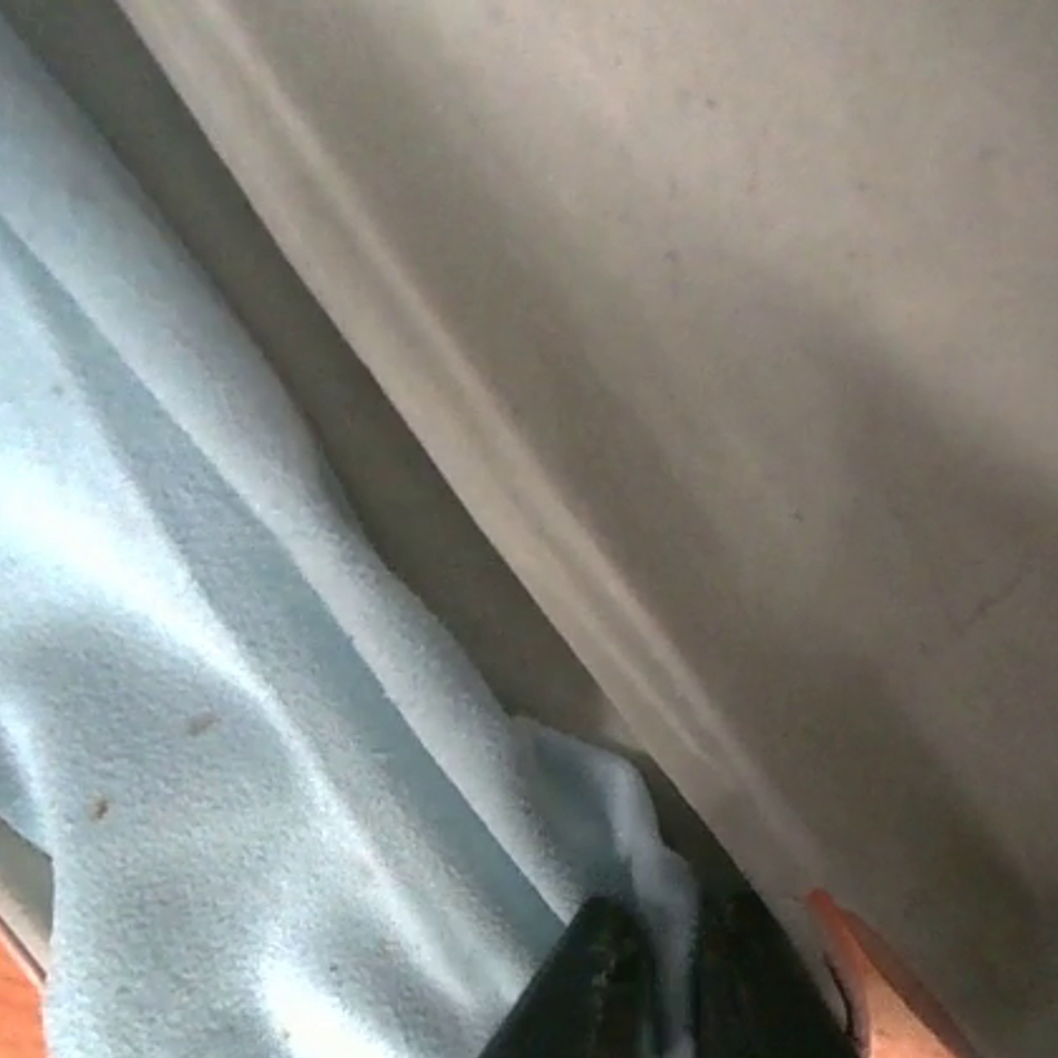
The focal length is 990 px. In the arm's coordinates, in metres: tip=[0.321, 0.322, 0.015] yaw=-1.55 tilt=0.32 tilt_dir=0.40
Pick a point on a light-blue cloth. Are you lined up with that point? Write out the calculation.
Light-blue cloth: at (127, 605)
Going straight down, the gripper lands at: (677, 935)
Error right in the image: about -0.056 m
Error up in the image: about 0.032 m
Image right, in the arm's axes = (cos(yaw), sin(yaw)) = (cos(-1.55), sin(-1.55)) = (0.021, -1.000)
Image up, in the arm's axes = (-sin(yaw), cos(yaw)) = (1.000, 0.021)
Move = error right * image right + error up * image up = -0.056 * (0.021, -1.000) + 0.032 * (1.000, 0.021) = (0.031, 0.057) m
Target = tip + move = (0.321, 0.322) + (0.031, 0.057) = (0.352, 0.379) m
Distance to move = sqrt(0.031^2 + 0.057^2) = 0.065 m
Lined up (within 0.02 m)? 0.065 >= 0.02, so no
